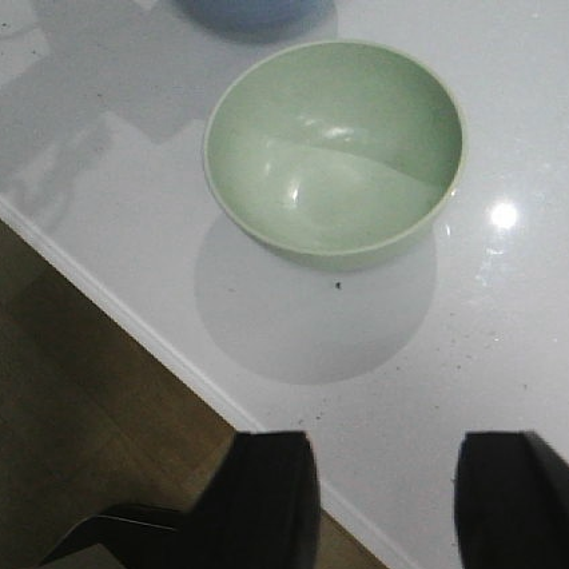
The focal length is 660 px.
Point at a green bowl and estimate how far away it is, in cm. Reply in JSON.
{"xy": [331, 146], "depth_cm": 40.3}
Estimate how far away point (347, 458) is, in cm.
32.7
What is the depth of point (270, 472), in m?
0.098
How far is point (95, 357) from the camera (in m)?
1.140
